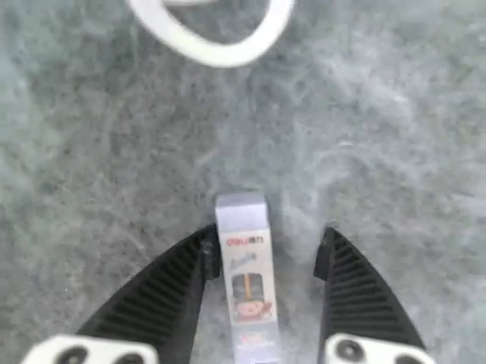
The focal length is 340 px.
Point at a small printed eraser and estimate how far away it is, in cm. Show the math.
Location: (243, 258)
Edges: (224, 282), (273, 276)
Apparent span = sqrt((273 - 224)^2 + (282 - 276)^2) = 49 px
Real span ≈ 1.6 cm
Depth = focal length * real span / apparent span = 340 * 1.6 / 49 = 11.1 cm
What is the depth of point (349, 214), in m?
0.123
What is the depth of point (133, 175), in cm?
11.9
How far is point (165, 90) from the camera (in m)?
0.115
